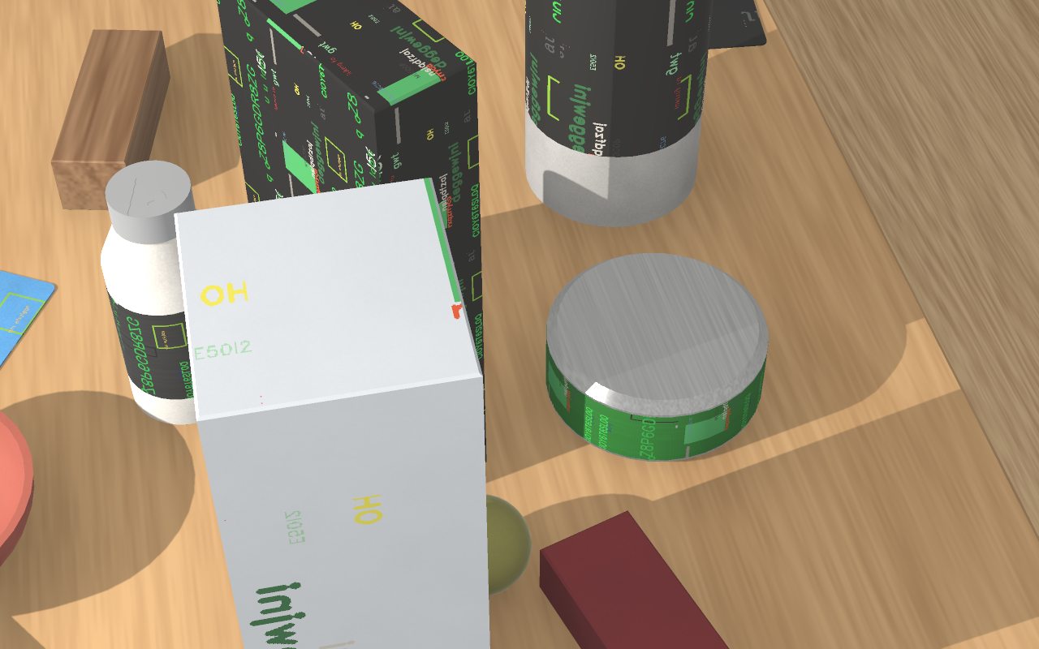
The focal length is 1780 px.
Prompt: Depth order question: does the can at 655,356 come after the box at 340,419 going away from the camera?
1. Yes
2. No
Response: 1.

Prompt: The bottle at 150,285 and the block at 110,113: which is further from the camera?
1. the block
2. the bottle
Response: 1.

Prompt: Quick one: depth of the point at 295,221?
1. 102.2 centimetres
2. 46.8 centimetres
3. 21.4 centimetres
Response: 2.

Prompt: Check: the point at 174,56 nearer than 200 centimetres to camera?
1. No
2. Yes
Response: 2.

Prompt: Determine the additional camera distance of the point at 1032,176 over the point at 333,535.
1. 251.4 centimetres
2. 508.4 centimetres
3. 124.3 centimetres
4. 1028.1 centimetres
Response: 3.

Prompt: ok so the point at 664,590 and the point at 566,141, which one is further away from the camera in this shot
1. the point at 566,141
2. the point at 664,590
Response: 1.

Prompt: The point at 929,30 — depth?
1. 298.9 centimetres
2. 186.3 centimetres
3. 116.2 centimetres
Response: 2.

